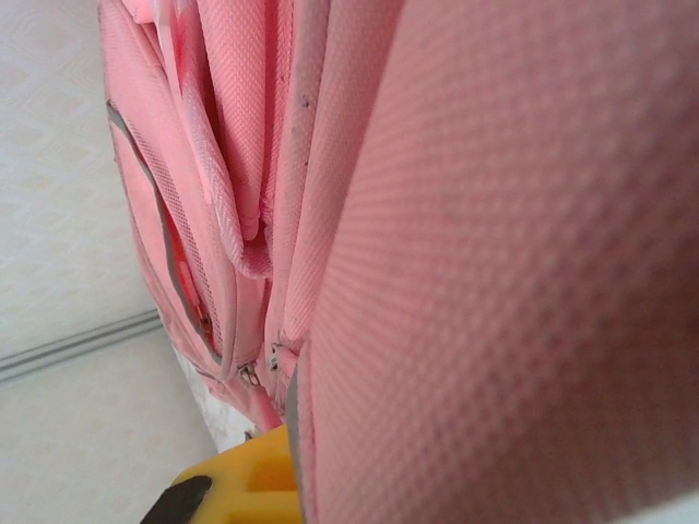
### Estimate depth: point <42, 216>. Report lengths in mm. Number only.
470

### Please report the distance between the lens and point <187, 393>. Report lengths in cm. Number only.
80.0

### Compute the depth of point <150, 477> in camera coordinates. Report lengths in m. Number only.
0.716

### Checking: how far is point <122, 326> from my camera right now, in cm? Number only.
78.7

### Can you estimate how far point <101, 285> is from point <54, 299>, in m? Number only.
0.063

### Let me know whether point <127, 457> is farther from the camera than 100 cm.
No

